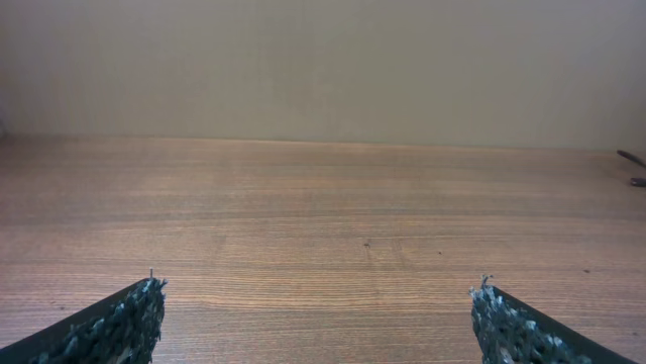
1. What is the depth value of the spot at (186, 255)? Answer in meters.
Depth: 0.346 meters.
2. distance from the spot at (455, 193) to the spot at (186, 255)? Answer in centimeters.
37.3 centimeters or so.
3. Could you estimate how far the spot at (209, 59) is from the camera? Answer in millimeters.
Roughly 550 millimeters from the viewpoint.
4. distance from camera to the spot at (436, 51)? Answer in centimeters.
I'd estimate 55.3 centimeters.
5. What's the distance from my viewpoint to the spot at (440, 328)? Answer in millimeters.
About 286 millimeters.
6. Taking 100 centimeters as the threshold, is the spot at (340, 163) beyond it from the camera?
nope
